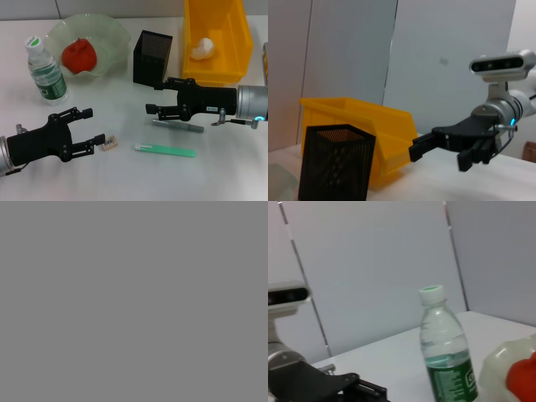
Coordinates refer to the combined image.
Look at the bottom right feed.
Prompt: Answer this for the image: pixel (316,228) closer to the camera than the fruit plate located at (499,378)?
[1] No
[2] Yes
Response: 1

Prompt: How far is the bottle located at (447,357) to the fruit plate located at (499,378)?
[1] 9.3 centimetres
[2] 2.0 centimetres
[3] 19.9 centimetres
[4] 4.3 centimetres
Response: 1

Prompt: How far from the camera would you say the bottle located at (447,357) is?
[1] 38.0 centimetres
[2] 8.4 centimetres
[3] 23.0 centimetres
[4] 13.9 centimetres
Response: 1

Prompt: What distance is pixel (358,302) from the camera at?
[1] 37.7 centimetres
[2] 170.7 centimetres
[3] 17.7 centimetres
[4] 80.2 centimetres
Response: 4

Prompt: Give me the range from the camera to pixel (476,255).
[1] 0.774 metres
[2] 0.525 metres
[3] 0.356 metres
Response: 1

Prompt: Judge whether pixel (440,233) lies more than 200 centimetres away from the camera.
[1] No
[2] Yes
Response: 1

